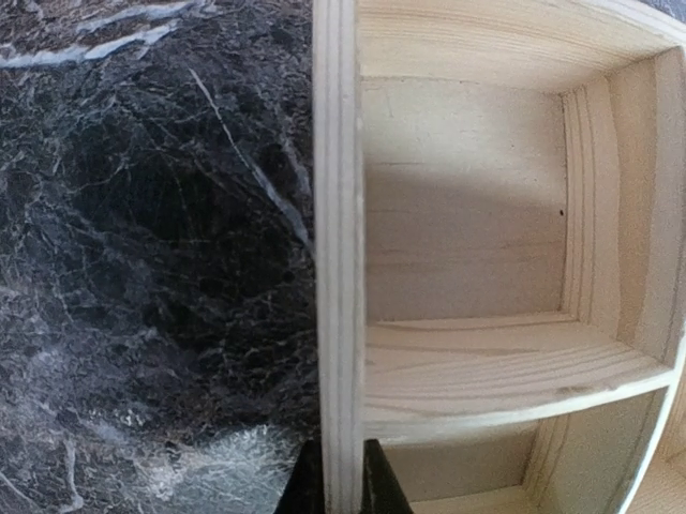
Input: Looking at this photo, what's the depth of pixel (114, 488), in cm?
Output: 9.1
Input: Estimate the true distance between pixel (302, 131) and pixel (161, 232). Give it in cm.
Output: 4.7
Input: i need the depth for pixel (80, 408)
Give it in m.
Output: 0.086
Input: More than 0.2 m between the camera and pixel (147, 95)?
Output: nope
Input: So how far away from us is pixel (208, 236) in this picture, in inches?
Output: 3.7
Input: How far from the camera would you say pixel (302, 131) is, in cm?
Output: 9.7
